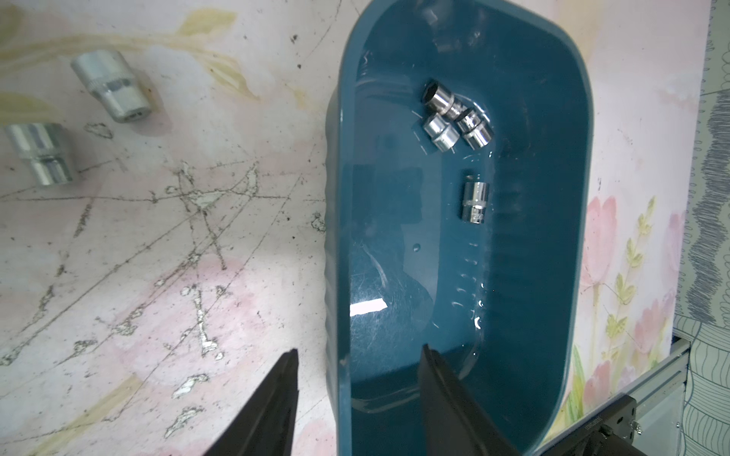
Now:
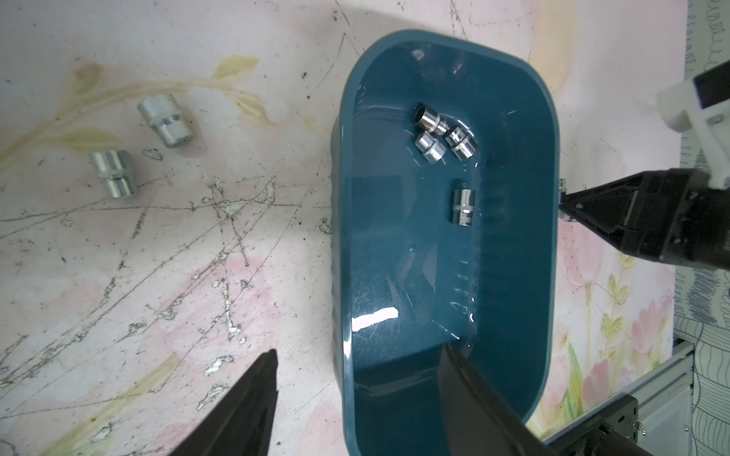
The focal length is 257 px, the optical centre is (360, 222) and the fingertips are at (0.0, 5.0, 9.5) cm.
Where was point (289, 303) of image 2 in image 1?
[275, 311]
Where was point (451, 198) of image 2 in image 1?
[462, 191]
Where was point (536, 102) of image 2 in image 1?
[567, 76]
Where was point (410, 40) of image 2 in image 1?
out of view
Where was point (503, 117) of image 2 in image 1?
[523, 100]
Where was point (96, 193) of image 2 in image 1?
[23, 179]
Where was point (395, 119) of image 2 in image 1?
[401, 98]
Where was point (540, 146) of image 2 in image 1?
[568, 133]
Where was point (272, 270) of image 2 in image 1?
[254, 274]
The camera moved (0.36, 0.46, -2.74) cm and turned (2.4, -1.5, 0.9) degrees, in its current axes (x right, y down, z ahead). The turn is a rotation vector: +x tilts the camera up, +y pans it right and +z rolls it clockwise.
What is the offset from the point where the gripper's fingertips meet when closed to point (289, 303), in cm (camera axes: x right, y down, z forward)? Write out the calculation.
Match in image 1: (275, 311)
Lens distortion: small
Without the rotation = (275, 311) rotated by (-2.4, 1.5, -0.9) degrees = (283, 324)
Disparity in y = 324 − 303 = 21 px
Pixels from centre = 324 − 222 = 102 px
Depth = (focal length × move down − pixels from centre × move ahead) ÷ disparity = (257 × 0.46 − 102 × (-2.74)) ÷ 21 = (118.22 − (-279.48)) ÷ 21 = 397.7 ÷ 21 = 18.9 cm
Right of the camera ≈ -5.2 cm
Down from the camera ≈ 5.6 cm
Offset = (right, down, depth) − fingertips = (-5.2, 5.6, 18.9) − (0.0, 5.0, 9.5) = (-5.2, 0.6, 9.4) cm
Between the fingers? no
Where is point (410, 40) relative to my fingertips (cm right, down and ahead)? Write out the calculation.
Match in image 1: out of view, so can't triangulate
Depth ≈ 13.5 cm
Right of the camera ≈ 2.7 cm
Down from the camera ≈ -8.9 cm
Offset = (right, down, depth) − fingertips = (2.7, -8.9, 13.5) − (0.0, 5.0, 9.5) = (2.7, -13.9, 4.0) cm
Between the fingers? no
